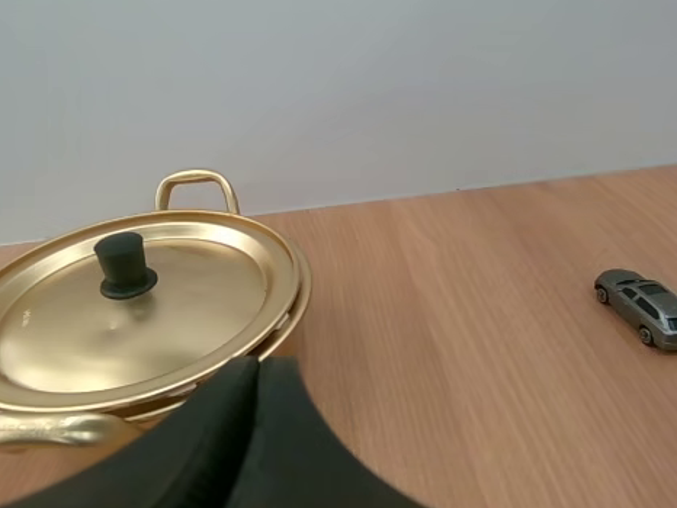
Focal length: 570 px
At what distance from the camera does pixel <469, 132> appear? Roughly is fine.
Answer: 48 centimetres
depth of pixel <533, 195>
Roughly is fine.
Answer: 48 centimetres
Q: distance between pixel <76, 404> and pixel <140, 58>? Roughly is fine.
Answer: 30 centimetres
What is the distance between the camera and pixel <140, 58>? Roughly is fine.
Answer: 42 centimetres
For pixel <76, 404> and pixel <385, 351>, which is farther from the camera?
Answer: pixel <385, 351>
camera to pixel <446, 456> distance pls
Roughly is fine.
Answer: 27 centimetres
